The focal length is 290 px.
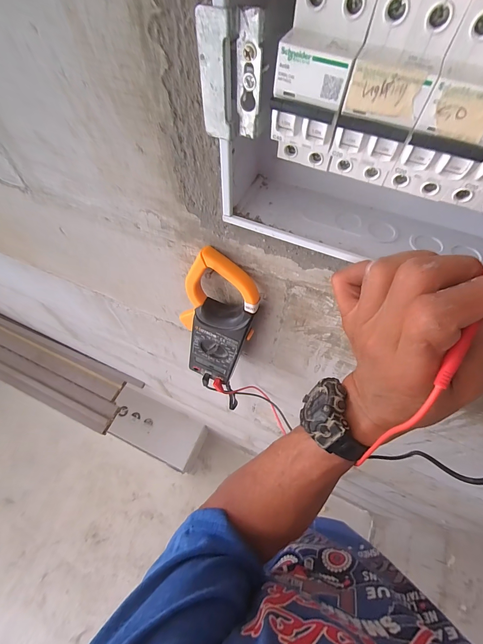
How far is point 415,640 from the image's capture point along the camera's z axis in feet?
0.845

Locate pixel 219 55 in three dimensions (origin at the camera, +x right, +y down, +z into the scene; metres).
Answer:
(-0.012, -0.138, 0.149)

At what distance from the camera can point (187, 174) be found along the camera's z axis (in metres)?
0.224

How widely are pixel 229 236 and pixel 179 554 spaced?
0.954 feet

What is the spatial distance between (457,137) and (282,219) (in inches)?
5.12

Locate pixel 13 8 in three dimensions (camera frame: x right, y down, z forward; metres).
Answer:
(-0.140, -0.192, 0.176)

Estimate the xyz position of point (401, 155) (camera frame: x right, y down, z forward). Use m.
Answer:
(0.084, -0.088, 0.152)

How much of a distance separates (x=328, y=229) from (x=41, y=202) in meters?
0.337

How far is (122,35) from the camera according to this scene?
16.4cm

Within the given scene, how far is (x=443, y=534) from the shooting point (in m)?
0.864

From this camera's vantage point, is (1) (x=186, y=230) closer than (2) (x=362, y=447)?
No

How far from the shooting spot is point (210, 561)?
253 mm

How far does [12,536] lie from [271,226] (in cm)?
181.1

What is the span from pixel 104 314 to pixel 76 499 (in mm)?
1257

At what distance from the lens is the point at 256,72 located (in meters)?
0.156

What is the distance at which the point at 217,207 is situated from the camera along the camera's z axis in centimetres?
24.0

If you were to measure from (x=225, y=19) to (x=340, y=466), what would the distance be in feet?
1.035

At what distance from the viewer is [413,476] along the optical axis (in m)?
0.595

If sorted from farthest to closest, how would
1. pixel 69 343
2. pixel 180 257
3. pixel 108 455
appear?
pixel 108 455, pixel 69 343, pixel 180 257

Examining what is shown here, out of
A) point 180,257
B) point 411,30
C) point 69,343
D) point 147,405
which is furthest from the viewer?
point 147,405

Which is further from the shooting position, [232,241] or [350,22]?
[232,241]

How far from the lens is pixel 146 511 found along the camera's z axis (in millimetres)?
1352
